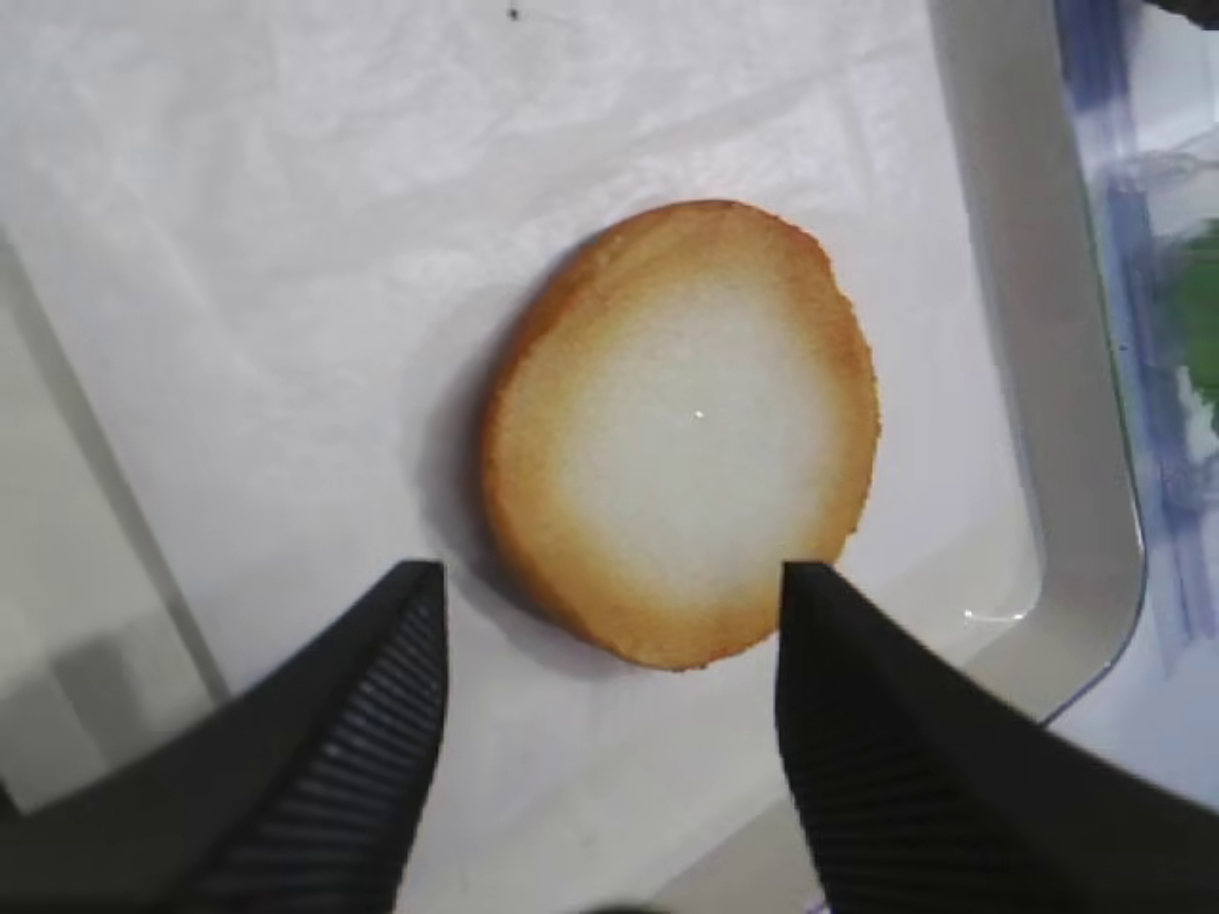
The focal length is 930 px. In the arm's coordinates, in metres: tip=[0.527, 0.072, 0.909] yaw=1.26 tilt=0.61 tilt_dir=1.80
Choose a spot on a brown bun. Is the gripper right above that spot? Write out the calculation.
Brown bun: at (682, 419)
Going straight down, the gripper lands at: (417, 531)
Offset right in the picture ≈ 0.050 m
Offset up in the picture ≈ 0.021 m
Picture right, in the arm's axes = (cos(yaw), sin(yaw)) = (cos(1.26), sin(1.26)) = (0.306, 0.952)
Picture up, in the arm's axes = (-sin(yaw), cos(yaw)) = (-0.952, 0.306)
Move = offset right × picture right + offset up × picture up = 0.050 × (0.306, 0.952) + 0.021 × (-0.952, 0.306) = (-0.005, 0.054) m
Goal = tip + move = (0.527, 0.072) + (-0.005, 0.054) = (0.522, 0.126) m
Distance to move = √((-0.005)² + 0.054²) = 0.054 m
Lined up (within 0.02 m)? 0.054 ≥ 0.02, so no
